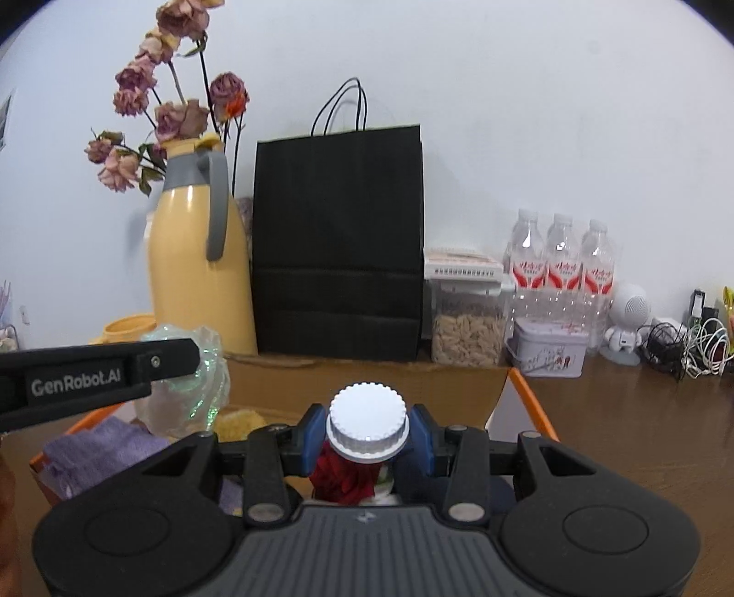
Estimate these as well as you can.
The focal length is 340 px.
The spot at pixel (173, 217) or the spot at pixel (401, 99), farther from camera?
the spot at pixel (401, 99)
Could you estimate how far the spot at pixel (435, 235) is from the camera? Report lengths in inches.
21.1 inches
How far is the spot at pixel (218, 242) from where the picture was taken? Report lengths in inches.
13.4 inches
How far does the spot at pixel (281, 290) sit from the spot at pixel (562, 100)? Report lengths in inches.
22.4 inches
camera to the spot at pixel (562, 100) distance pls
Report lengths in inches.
16.0 inches
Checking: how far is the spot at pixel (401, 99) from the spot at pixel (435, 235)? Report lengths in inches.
9.5 inches
